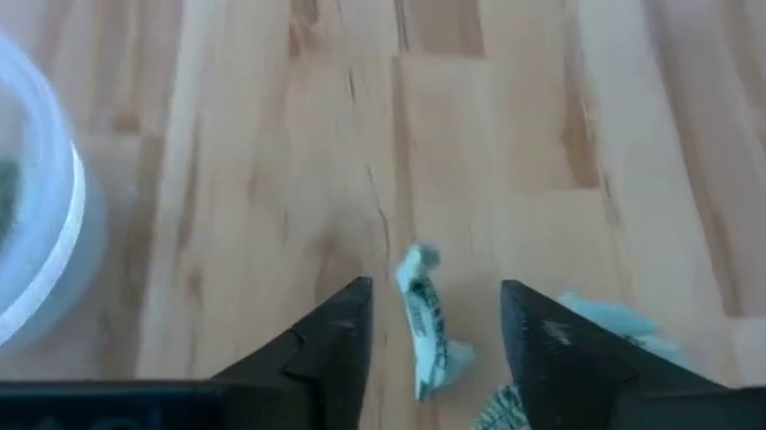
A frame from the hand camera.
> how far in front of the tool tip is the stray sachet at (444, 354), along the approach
~19mm
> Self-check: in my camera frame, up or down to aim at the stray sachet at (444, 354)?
Down
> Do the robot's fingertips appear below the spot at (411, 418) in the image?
No
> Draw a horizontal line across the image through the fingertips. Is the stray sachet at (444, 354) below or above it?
Below
